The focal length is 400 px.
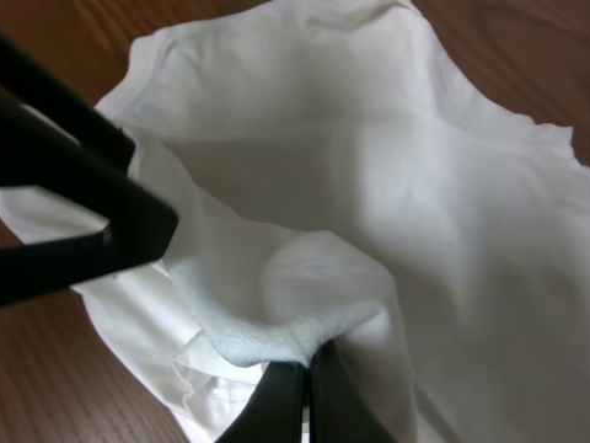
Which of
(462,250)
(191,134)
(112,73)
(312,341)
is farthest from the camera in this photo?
(112,73)

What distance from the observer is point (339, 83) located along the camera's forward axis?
0.929 ft

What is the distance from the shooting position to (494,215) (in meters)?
0.24

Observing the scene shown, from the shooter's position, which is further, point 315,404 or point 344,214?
point 344,214

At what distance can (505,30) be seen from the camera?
31.0 cm

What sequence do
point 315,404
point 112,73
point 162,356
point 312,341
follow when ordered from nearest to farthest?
1. point 315,404
2. point 312,341
3. point 162,356
4. point 112,73

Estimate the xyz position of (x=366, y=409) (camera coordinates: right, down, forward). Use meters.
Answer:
(0.011, 0.029, 0.062)

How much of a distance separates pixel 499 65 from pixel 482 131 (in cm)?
7.0

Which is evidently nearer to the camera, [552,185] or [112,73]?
[552,185]

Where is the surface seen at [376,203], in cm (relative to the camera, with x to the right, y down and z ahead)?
(5.1, -1.1, 24.8)

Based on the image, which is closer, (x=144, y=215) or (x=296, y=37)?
(x=144, y=215)

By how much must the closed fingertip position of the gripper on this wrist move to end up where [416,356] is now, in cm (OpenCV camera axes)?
(6.3, 3.8, 11.8)

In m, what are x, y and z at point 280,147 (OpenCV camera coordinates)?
(-0.009, -0.049, 0.262)

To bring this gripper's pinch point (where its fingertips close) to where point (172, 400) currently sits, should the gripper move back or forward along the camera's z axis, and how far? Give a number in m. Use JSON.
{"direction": "forward", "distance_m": 0.098}

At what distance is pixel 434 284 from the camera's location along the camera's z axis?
0.750 ft

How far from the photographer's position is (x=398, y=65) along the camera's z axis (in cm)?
28.4

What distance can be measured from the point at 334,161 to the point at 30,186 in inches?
8.02

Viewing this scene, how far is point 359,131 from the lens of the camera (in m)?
0.27

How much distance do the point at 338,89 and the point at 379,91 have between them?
2.9 cm

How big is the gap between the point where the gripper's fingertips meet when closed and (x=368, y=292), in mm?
23

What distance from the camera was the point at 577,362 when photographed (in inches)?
8.37

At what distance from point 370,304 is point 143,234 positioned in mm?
56

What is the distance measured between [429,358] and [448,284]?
0.04 m

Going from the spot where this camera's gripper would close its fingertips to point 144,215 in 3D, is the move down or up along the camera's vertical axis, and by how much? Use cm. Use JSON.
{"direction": "up", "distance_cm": 3.6}

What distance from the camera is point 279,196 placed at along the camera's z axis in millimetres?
249

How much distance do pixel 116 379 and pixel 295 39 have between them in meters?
0.25

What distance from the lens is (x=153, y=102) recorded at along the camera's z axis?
27.5 centimetres
